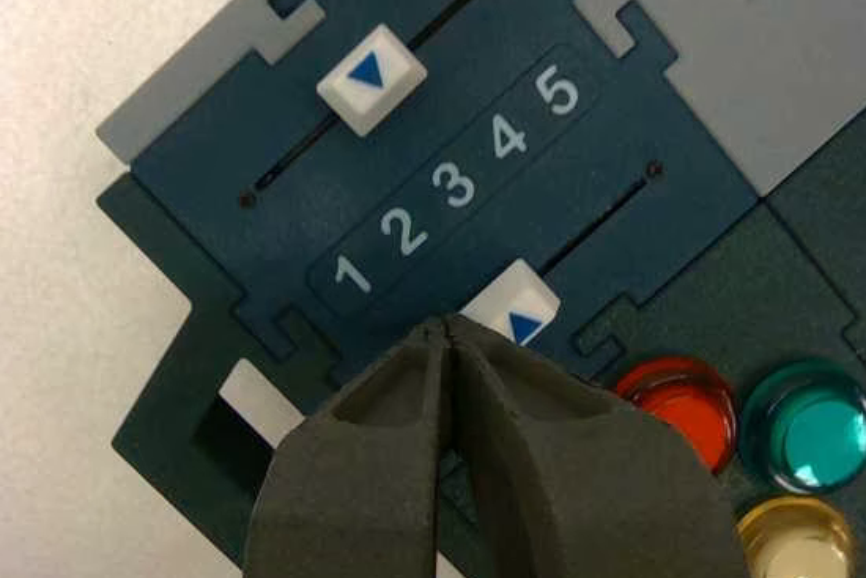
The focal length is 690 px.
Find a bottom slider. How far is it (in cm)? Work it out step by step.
Pixel: (515, 307)
Edges: (491, 284), (536, 334)
Apparent size = √((536 - 491)² + (334 - 284)²) = 67 px
Real size ≈ 1.4 cm
Distance = focal length × real size / apparent size = 690 × 1.4 / 67 = 14.4 cm
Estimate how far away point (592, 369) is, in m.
0.16
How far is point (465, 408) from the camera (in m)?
0.12
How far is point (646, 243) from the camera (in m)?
0.15
